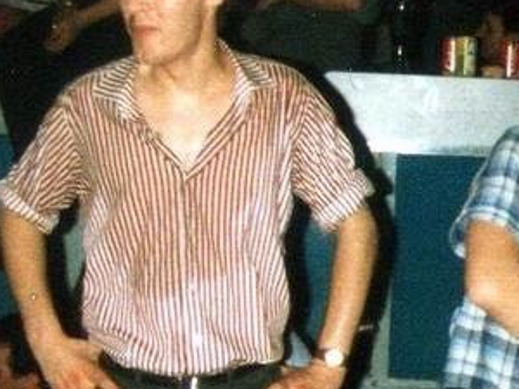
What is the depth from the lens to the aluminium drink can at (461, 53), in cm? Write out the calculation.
Opposite edges: (459, 35), (459, 76)
Physical size across the line of sight ≈ 14.0 cm
Apparent size = 76 − 35 = 41 px
Focal length ≈ 1280 px
Distance = focal length × physical size ÷ apparent size = 1280 × 14.0 ÷ 41 = 437.1 cm
